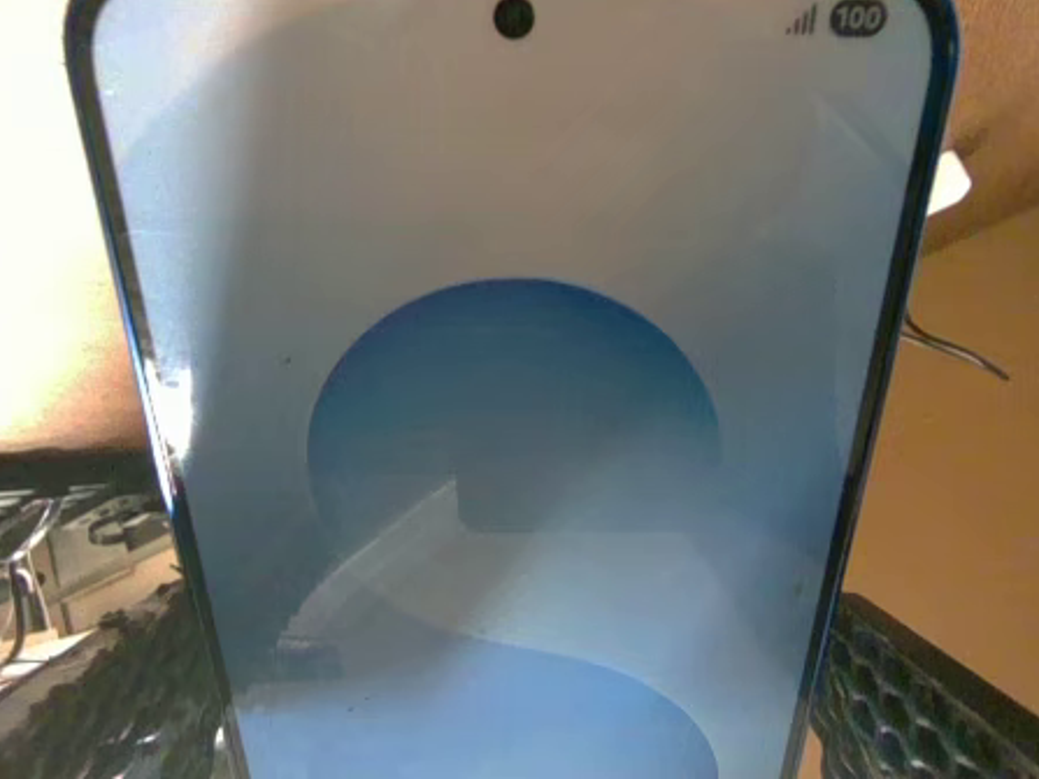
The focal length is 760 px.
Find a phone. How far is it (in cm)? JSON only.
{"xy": [514, 182], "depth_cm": 6.6}
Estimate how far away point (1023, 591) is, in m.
0.818
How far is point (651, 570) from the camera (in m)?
0.085
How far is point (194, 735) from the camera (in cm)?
8.5
